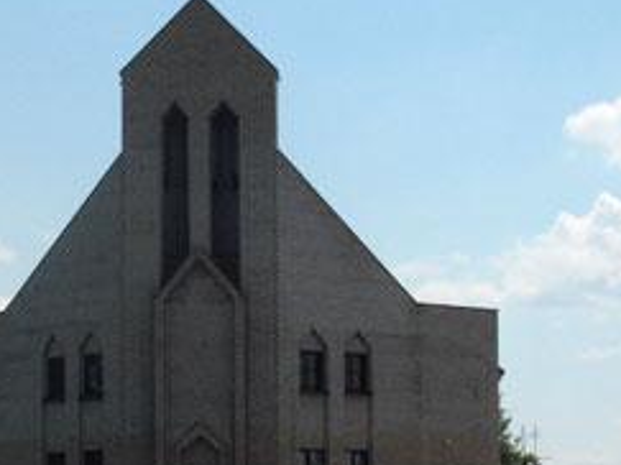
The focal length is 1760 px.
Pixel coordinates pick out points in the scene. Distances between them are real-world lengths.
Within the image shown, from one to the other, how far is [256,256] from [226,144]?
362 centimetres

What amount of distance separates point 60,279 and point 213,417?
23.0ft

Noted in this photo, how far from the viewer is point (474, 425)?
2217 inches

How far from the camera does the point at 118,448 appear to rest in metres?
51.8

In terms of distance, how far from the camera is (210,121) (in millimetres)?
53129

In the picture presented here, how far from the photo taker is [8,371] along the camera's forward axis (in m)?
55.2

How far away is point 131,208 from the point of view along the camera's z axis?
2079 inches

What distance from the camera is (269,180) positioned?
174ft

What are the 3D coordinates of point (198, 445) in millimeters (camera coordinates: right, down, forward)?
(-3284, 6246, 51237)

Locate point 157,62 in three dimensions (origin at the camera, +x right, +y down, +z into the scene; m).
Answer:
(-4.65, -5.15, 53.53)

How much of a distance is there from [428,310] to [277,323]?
5898 millimetres

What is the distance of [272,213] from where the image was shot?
52717 mm

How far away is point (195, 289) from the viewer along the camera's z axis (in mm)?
51728

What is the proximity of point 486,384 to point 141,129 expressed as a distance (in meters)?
13.9

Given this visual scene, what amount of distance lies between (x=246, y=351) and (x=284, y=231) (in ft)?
12.7

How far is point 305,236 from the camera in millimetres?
53217

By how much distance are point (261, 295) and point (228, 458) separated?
493cm

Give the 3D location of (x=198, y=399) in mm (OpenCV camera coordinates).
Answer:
(-3289, 4902, 51350)
